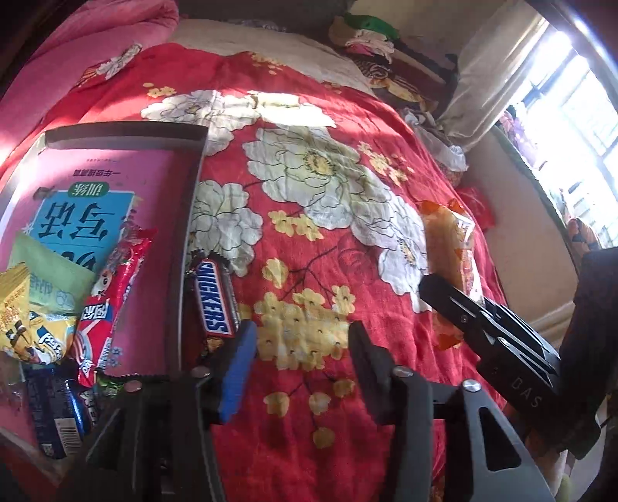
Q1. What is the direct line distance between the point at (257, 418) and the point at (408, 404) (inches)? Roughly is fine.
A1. 4 inches.

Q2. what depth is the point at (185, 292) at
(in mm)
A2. 150 millimeters.

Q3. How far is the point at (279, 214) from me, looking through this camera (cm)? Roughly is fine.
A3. 21 centimeters.

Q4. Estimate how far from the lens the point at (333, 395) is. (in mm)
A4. 155 millimeters.

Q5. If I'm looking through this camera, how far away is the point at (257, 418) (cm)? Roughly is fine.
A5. 13 centimeters.

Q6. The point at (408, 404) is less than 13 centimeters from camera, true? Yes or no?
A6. Yes.

